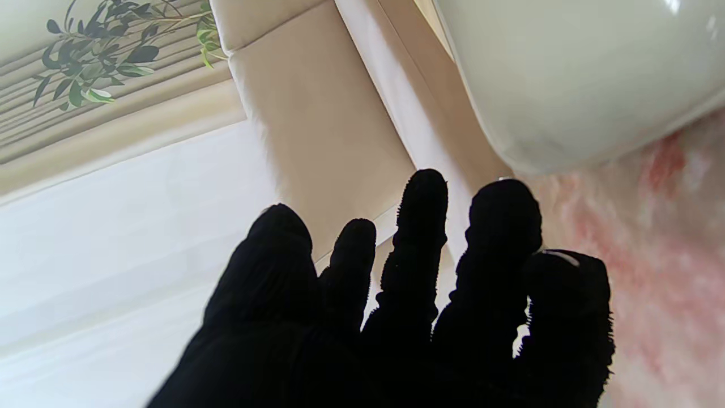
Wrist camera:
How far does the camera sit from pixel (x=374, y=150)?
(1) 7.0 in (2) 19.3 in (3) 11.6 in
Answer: 2
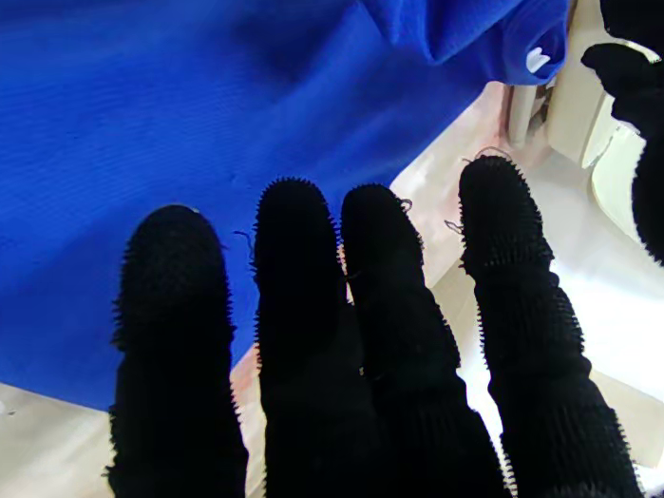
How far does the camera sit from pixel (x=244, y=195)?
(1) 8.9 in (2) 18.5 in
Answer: 1
